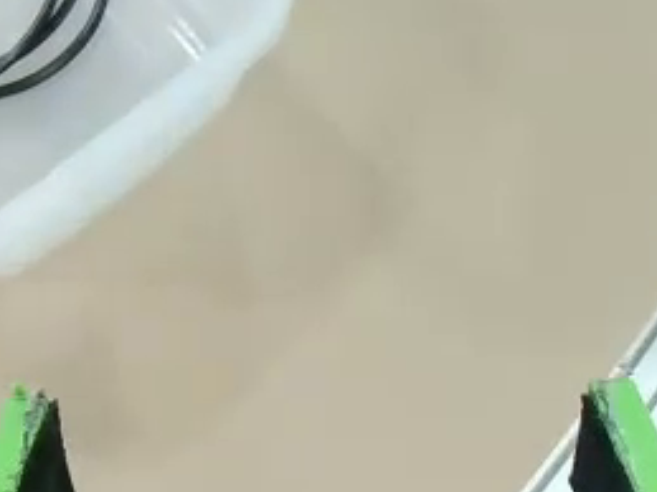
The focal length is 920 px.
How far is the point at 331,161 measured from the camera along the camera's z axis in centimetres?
48.8

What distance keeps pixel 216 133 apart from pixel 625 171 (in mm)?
235

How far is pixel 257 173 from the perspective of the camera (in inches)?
18.86

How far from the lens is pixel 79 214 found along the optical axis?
0.403 m

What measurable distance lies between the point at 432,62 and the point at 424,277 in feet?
0.419

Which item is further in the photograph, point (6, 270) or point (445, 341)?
point (445, 341)

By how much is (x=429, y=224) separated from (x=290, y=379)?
0.112 meters

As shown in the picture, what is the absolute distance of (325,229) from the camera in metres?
0.475

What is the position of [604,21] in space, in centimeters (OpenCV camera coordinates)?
(17.3, -13.8, 54.7)

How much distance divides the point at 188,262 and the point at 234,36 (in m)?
0.131

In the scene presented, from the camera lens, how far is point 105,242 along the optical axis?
45.4 cm

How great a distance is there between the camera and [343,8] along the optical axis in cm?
51.8

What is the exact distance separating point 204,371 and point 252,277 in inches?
2.11

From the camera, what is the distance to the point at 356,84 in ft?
1.653

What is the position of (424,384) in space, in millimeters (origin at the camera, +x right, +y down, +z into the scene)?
(48, 70, 460)

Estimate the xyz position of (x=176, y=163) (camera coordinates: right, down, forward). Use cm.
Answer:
(-7.9, -4.2, 47.2)

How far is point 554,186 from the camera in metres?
0.505

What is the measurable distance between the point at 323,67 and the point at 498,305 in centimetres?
16.2

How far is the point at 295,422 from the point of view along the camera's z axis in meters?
0.443

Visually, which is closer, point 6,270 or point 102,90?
point 6,270
